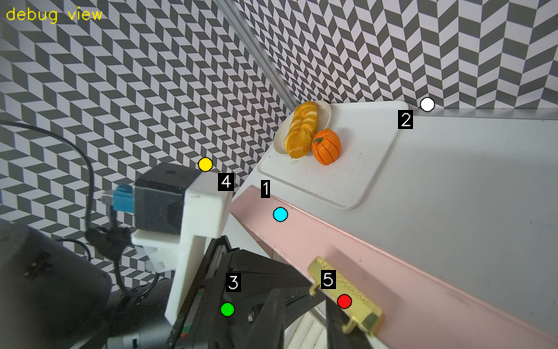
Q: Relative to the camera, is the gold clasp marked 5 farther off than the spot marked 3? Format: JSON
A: {"result": false}
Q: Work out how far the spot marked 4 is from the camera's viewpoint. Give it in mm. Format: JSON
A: {"result_mm": 618}
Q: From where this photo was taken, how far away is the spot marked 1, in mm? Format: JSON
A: {"result_mm": 126}
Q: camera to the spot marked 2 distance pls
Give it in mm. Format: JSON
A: {"result_mm": 386}
